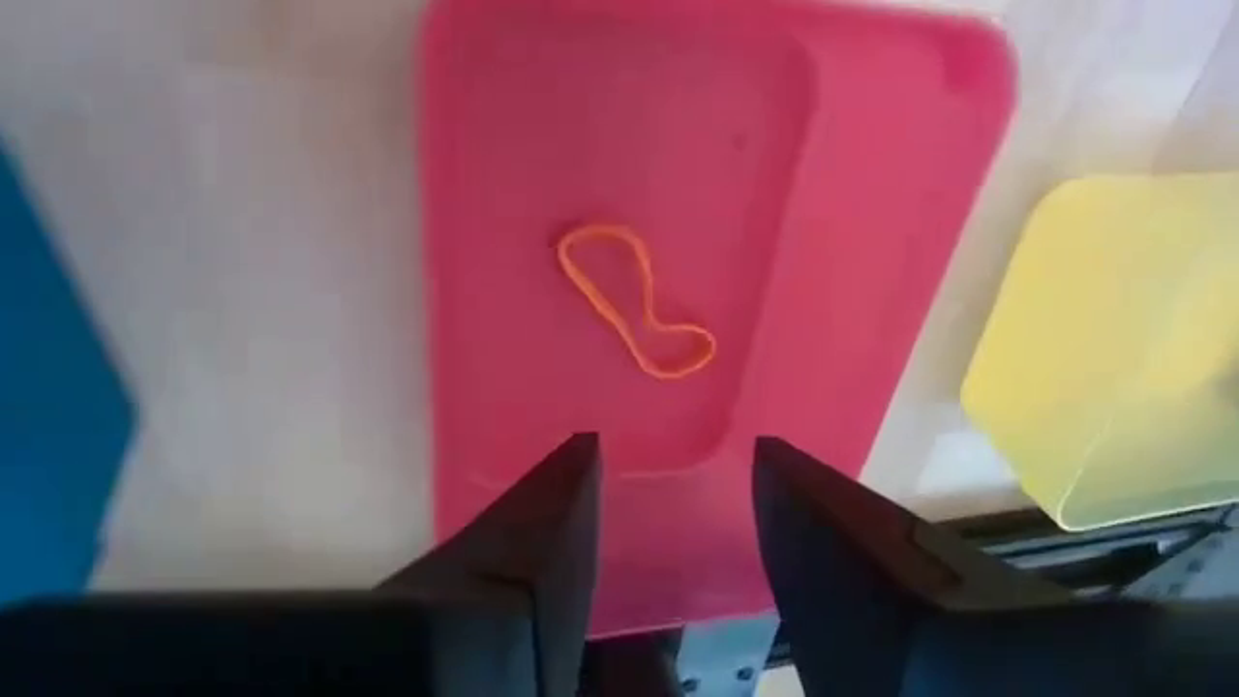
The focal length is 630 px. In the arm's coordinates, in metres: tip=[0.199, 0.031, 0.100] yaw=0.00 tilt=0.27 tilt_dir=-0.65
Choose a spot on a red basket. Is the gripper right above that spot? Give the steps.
Red basket: at (581, 175)
Where the gripper would land: (581, 245)
Error right in the picture ≈ 0.001 m
Error up in the picture ≈ 0.022 m
Picture right, in the arm's axes = (cos(yaw), sin(yaw)) = (cos(0.00), sin(0.00)) = (1.000, 0.000)
Picture up, in the arm's axes = (-sin(yaw), cos(yaw)) = (0.000, 1.000)
Move = error right × picture right + error up × picture up = 0.001 × (1.000, 0.000) + 0.022 × (0.000, 1.000) = (0.001, 0.022) m
Goal = tip + move = (0.199, 0.031) + (0.001, 0.022) = (0.200, 0.053) m
Length of the move = √(0.001² + 0.022²) = 0.022 m
Lined up (within 0.02 m)? 0.022 ≥ 0.02, so no
